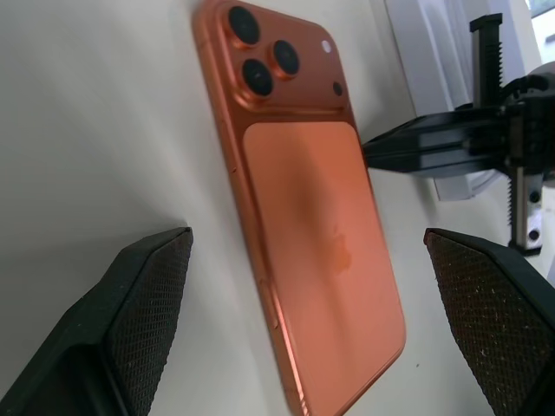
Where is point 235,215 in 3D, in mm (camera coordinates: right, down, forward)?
(-14, 2, 115)

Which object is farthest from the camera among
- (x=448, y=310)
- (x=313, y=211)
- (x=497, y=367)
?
(x=313, y=211)

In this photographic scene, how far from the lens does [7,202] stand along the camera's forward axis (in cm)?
7.4

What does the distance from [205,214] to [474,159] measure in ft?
0.443

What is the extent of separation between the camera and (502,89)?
0.585 feet

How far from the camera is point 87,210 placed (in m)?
0.084

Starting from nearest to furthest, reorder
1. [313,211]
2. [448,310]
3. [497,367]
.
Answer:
1. [497,367]
2. [448,310]
3. [313,211]

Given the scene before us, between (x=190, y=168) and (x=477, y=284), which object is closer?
(x=477, y=284)

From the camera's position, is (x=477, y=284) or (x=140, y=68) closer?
(x=477, y=284)

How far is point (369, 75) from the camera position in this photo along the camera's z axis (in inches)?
7.70

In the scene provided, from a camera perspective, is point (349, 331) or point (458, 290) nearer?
point (458, 290)

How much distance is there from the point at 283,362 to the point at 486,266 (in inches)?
2.76

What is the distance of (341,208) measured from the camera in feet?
0.460

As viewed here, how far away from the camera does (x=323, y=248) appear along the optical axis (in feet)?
0.428

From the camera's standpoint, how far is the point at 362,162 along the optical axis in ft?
0.512

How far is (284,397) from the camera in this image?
0.385 feet

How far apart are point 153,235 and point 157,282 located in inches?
0.86

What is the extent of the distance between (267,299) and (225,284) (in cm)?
1.5

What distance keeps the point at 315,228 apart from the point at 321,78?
64mm

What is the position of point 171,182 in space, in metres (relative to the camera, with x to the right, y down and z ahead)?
(-0.032, -0.008, 0.101)

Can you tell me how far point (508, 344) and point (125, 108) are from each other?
10.6 cm

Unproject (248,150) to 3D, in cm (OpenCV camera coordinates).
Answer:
(-1.0, -2.0, 11.3)

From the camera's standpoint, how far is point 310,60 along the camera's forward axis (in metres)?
0.139
